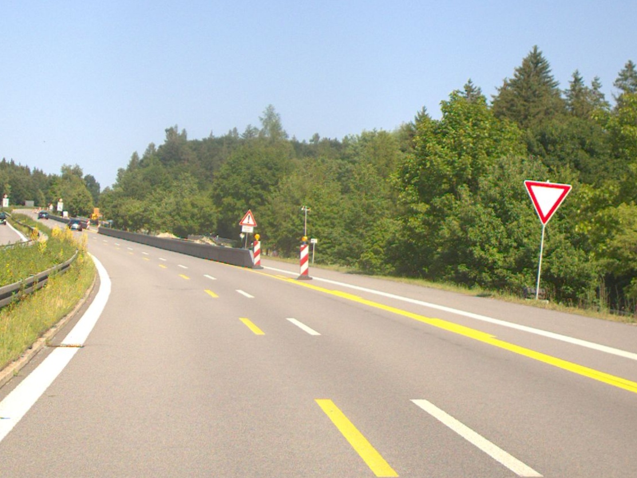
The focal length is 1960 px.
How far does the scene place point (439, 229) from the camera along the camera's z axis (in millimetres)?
73817

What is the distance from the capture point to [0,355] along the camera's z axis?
19680 millimetres

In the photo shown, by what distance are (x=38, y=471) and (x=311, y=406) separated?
16.4ft

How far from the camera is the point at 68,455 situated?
13.3m

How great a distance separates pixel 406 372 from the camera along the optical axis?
827 inches

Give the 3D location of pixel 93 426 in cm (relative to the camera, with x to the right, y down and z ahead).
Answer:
(-175, 145, 1521)

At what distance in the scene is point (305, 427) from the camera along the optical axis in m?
15.2

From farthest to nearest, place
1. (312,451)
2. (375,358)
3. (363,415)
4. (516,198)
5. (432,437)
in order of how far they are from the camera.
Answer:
(516,198) → (375,358) → (363,415) → (432,437) → (312,451)

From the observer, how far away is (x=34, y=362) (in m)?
21.3

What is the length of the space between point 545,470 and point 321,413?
418cm

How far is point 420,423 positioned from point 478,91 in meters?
58.3

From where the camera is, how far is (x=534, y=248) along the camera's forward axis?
66507 mm

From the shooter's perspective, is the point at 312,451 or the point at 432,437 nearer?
the point at 312,451

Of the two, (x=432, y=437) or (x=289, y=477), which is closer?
(x=289, y=477)

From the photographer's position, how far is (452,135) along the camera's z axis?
71.7 m

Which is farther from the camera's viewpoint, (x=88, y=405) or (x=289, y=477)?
(x=88, y=405)

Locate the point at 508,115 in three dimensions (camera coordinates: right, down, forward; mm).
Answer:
(6917, -4468, 71917)

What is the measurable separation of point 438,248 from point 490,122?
9.06 meters

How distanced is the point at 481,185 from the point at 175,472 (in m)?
57.0

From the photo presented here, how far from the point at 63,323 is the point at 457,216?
45.6 metres

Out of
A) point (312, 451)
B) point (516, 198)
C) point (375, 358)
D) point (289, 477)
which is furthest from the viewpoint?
point (516, 198)

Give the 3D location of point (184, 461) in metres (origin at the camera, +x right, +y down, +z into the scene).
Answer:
(-0.89, 1.46, 12.96)

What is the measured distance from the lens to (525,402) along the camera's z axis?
17.6 m
